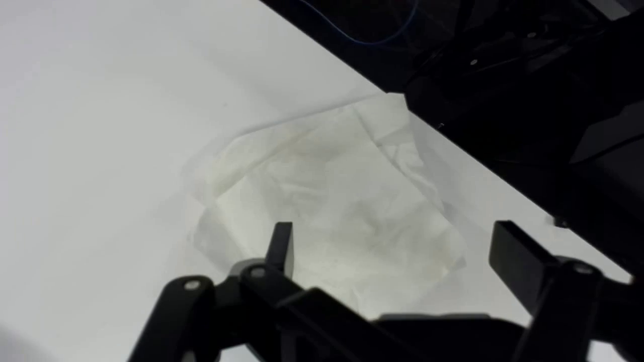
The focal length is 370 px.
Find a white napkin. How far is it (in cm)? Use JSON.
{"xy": [318, 172], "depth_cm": 21.5}
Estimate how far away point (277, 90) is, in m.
0.22
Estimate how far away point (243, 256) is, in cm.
20.4
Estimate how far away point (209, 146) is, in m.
0.21
